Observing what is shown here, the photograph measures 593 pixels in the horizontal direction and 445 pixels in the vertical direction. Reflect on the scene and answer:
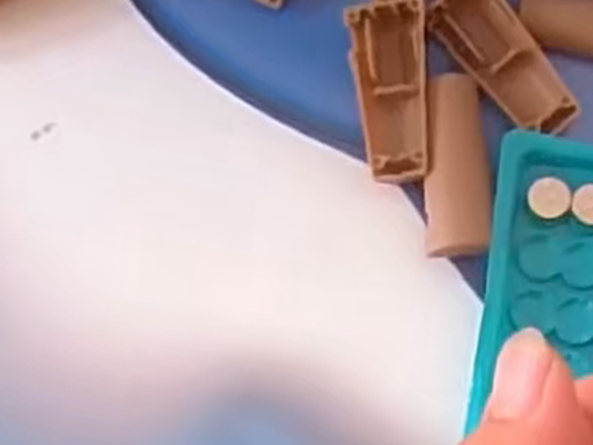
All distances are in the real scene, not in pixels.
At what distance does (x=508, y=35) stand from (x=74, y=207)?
12.7 cm

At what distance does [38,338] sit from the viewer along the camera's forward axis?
28.8cm

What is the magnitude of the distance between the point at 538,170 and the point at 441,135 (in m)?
0.028

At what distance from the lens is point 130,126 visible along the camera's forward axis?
307mm

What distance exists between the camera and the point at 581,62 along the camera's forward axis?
0.976 feet

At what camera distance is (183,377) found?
0.928 ft

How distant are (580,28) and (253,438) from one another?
14.3 centimetres

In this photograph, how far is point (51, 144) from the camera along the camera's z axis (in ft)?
1.002

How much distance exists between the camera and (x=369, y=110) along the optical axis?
0.295 metres

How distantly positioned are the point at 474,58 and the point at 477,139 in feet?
0.076

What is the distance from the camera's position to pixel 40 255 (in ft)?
0.968

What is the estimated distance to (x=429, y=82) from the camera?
0.291 meters

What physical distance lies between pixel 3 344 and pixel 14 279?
0.057 feet

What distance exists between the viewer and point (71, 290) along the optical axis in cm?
29.2

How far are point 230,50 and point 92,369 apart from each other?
0.097 m

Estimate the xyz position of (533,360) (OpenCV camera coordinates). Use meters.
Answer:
(0.041, 0.024, 0.181)

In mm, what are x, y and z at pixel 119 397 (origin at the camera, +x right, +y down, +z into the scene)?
(-46, 46, 283)

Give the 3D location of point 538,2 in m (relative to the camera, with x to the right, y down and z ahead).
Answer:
(0.067, -0.061, 0.295)
